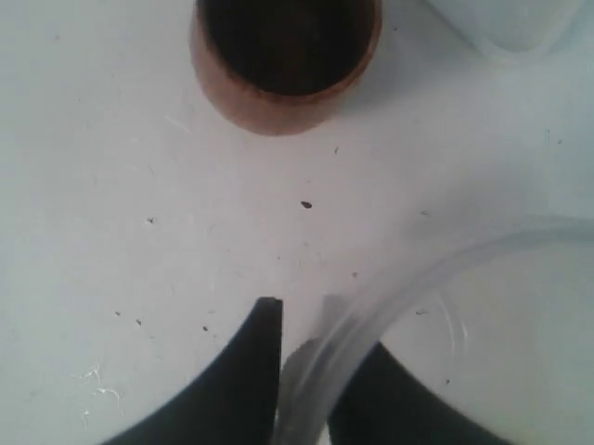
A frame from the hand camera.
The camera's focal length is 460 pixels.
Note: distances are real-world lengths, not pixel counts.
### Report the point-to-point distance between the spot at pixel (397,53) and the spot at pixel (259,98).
Taking depth into account, the spot at pixel (397,53) and the spot at pixel (259,98) are 11.4 centimeters apart.

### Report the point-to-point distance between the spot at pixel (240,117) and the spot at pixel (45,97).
Taking depth into account, the spot at pixel (240,117) and the spot at pixel (45,97) are 10.0 centimeters apart.

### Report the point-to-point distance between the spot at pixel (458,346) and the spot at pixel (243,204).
Taking depth into account, the spot at pixel (458,346) and the spot at pixel (243,204) are 13.2 centimeters apart.

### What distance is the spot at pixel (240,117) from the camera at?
The z-distance from the camera to the spot at pixel (240,117) is 21.7 centimeters.

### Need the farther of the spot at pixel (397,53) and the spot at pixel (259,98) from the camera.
Out of the spot at pixel (397,53) and the spot at pixel (259,98), the one further from the camera is the spot at pixel (397,53).

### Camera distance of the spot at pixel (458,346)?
The camera is separated from the spot at pixel (458,346) by 23.3 centimeters.

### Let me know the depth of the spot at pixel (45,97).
The distance from the camera to the spot at pixel (45,97) is 22.9 centimeters.

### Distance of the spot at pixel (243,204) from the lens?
From the viewpoint of this photo, the spot at pixel (243,204) is 24.2 centimeters away.

